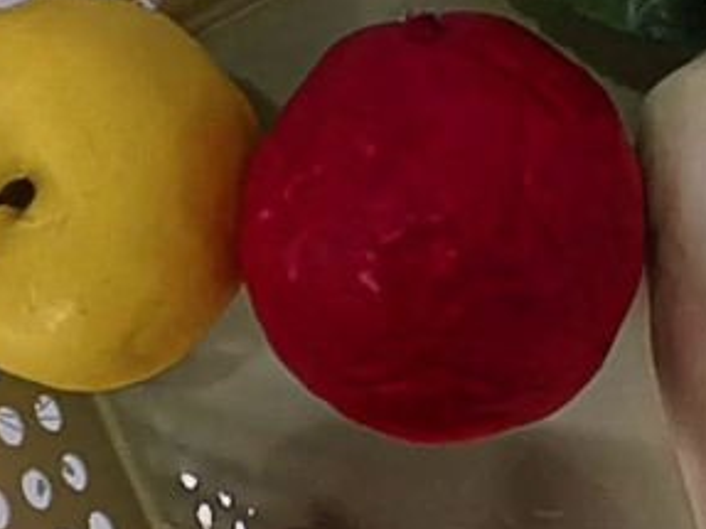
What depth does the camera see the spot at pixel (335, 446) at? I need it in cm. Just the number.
19
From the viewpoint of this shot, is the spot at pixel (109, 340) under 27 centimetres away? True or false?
true
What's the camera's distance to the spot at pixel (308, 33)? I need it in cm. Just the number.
19
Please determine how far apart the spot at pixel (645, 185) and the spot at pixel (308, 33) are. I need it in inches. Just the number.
4
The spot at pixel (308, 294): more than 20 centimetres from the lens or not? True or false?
false
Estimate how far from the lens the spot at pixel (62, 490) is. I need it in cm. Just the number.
18
